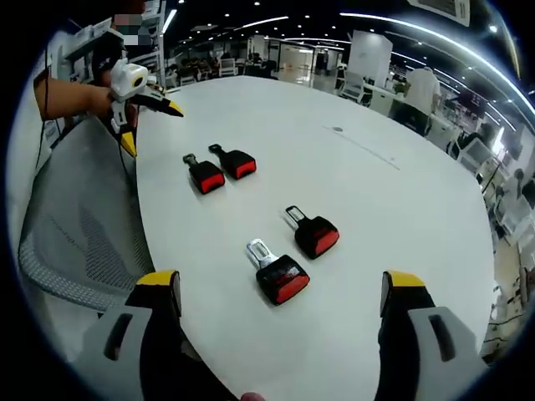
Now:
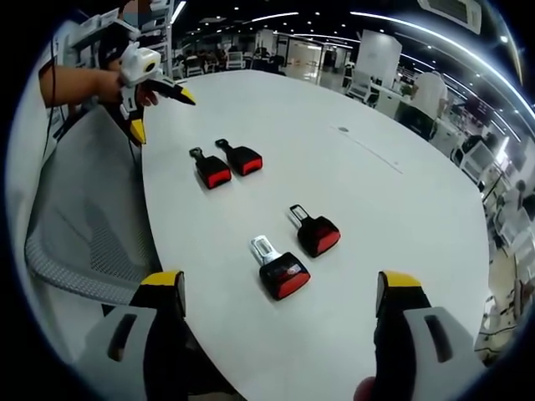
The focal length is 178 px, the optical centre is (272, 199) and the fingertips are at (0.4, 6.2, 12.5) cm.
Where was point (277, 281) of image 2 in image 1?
[275, 285]
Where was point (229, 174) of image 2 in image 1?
[222, 178]
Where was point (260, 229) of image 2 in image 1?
[256, 232]
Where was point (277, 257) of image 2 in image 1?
[275, 260]
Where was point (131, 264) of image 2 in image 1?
[128, 274]
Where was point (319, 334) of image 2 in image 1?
[321, 338]
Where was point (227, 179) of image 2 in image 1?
[221, 183]
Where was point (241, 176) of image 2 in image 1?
[234, 180]
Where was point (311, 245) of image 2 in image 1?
[309, 246]
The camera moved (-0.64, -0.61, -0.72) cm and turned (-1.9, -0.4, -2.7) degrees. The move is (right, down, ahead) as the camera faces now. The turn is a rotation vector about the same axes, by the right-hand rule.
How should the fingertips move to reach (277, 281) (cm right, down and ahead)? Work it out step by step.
In image 1: (275, 285)
Lens distortion: small
With the camera's turn undone = (275, 285) rotated by (1.9, 0.4, 2.7) degrees = (272, 278)
Shift in x = 272 - 277 = -5 px, too small to triangulate
Estimated depth ~ 19.5 cm
Right of the camera ~ 0.6 cm
Down from the camera ~ 9.6 cm
From the fingertips = (right, down, depth) - fingertips = (0.6, 9.6, 19.5) - (0.4, 6.2, 12.5) = (0.2, 3.4, 7.0) cm
If I closed now, would that point be between the fingertips? no
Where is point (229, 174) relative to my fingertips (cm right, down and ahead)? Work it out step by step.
In image 1: (222, 178)
Lens distortion: small
With the camera's turn undone = (222, 178) rotated by (1.9, 0.4, 2.7) degrees = (224, 170)
Shift in x = 224 - 229 = -5 px, too small to triangulate
Estimated depth ~ 33.3 cm
Right of the camera ~ -8.3 cm
Down from the camera ~ -5.0 cm
From the fingertips = (right, down, depth) - fingertips = (-8.3, -5.0, 33.3) - (0.4, 6.2, 12.5) = (-8.7, -11.2, 20.8) cm
If I closed now, would that point be between the fingertips? no
